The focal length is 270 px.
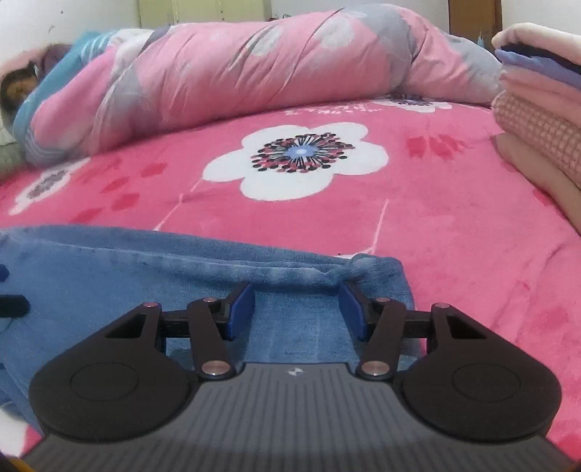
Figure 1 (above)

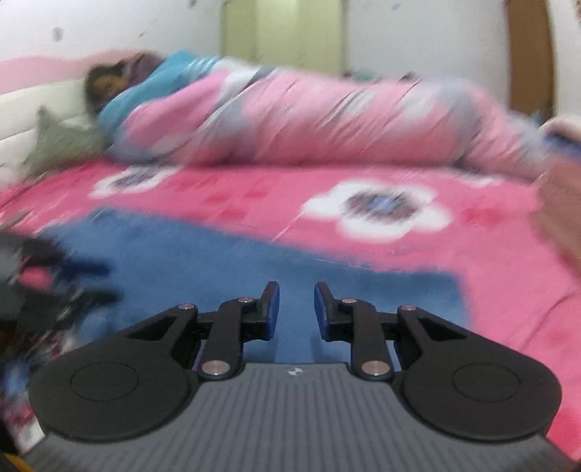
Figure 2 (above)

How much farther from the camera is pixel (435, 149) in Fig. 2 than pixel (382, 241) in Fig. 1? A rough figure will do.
451 millimetres.

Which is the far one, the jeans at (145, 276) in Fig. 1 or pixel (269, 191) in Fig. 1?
Pixel (269, 191) in Fig. 1.

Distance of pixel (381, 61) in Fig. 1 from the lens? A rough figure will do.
522 millimetres.

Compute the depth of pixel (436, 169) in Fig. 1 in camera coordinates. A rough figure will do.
304 millimetres.

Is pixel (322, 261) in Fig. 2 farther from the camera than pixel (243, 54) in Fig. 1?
No.

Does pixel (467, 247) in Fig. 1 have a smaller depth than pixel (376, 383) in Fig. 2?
No.

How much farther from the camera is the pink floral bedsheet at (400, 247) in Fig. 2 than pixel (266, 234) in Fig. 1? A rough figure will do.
108 millimetres.

